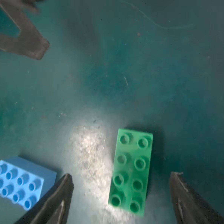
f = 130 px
- fingertips → the smooth green studded brick located at 131,174 (centimetres): 2
